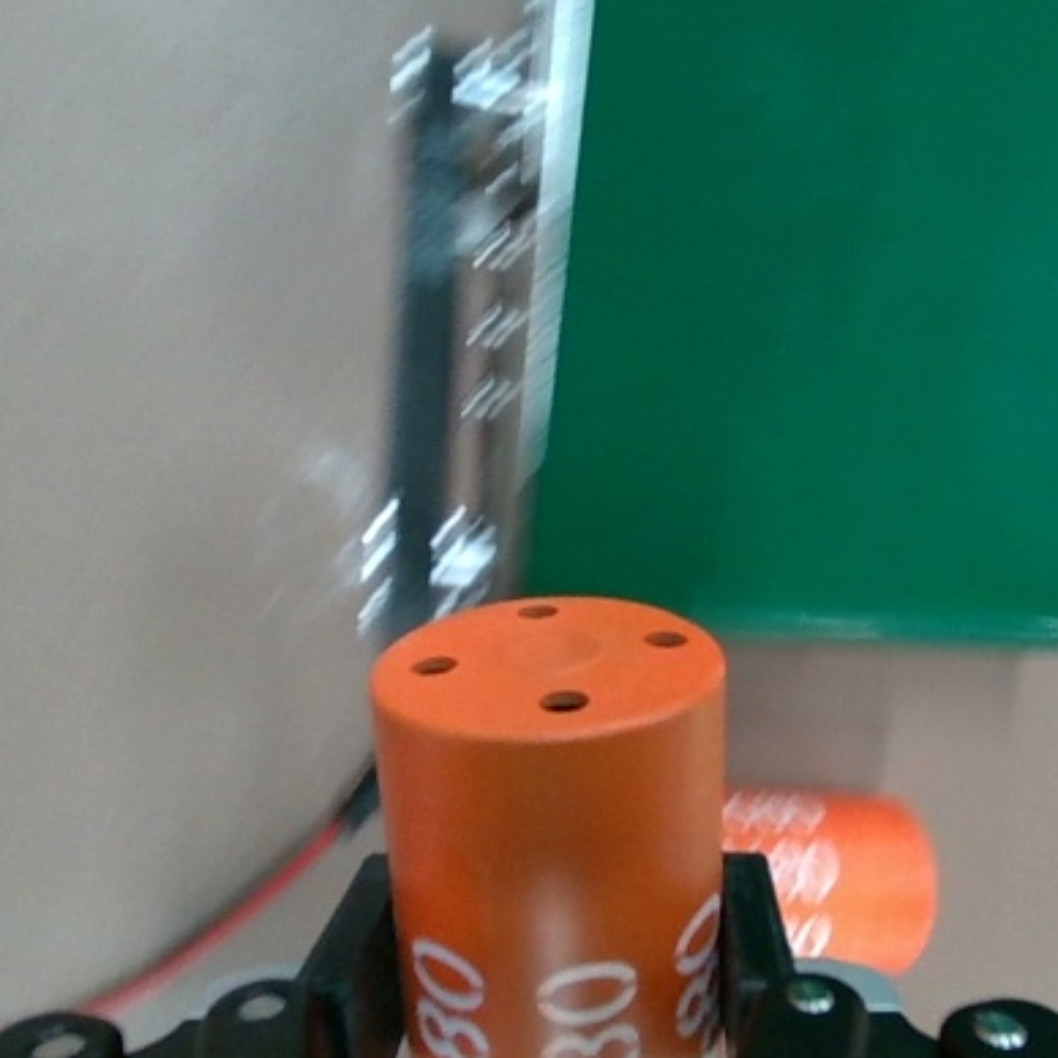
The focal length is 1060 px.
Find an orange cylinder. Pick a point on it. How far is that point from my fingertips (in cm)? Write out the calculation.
Where the fingertips would meet: pixel (566, 910), depth ~ 16.4 cm
Orange cylinder: pixel (549, 729), depth ~ 11.0 cm
Ahead = object depth - fingertip depth = 11.0 - 16.4 = -5.4 cm
Right of the fingertips ~ 0.2 cm
Down from the fingertips ~ -3.9 cm
Total distance = sqrt(ahead**2 + right**2 + down**2) = sqrt((-5.4)**2 + 0.2**2 + (-3.9)**2) = 6.7 cm
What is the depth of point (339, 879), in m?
0.263
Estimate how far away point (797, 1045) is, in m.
0.106
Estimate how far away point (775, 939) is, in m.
0.133
